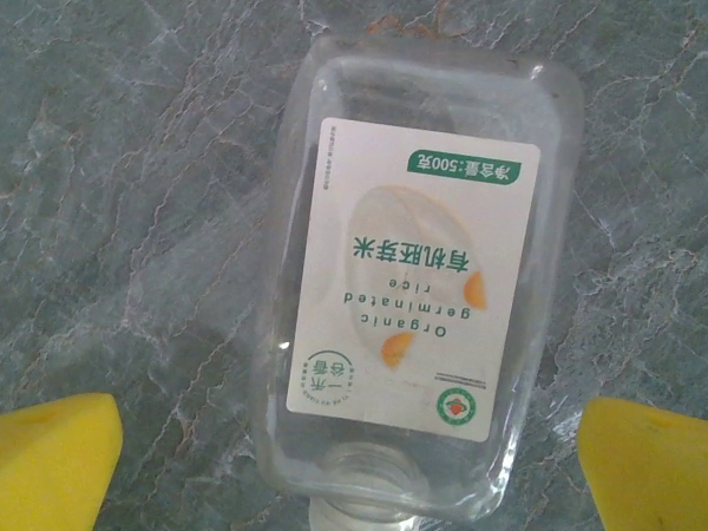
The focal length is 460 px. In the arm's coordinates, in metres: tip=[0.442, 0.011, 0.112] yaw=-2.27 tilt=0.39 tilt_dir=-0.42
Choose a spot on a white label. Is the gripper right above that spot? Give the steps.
White label: pixel (402, 191)
Spot straight below the gripper: (375, 312)
Gap right in the image ≈ 0.010 m
Gap up in the image ≈ 0.047 m
Image right, in the arm's axes = (cos(yaw), sin(yaw)) = (cos(-2.27), sin(-2.27)) = (-0.644, -0.765)
Image up, in the arm's axes = (-sin(yaw), cos(yaw)) = (0.765, -0.644)
Move = gap right × image right + gap up × image up = 0.010 × (-0.644, -0.765) + 0.047 × (0.765, -0.644) = (0.030, -0.038) m
Goal = tip + move = (0.442, 0.011) + (0.030, -0.038) = (0.472, -0.027) m
Distance to move = √(0.030² + (-0.038)²) = 0.048 m
Lined up (within 0.02 m)? 0.048 ≥ 0.02, so no
